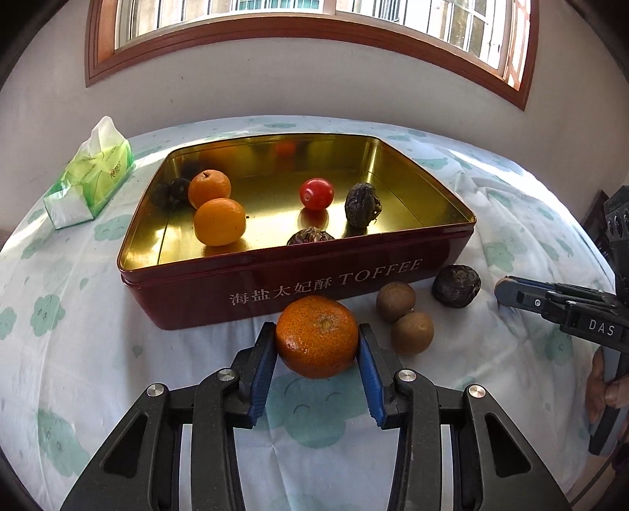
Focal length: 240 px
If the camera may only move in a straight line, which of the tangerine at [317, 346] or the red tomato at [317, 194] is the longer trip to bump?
The red tomato

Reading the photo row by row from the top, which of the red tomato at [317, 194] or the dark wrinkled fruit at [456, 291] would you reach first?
The red tomato

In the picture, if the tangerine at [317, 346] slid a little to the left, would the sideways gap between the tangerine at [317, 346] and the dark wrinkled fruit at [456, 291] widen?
Yes

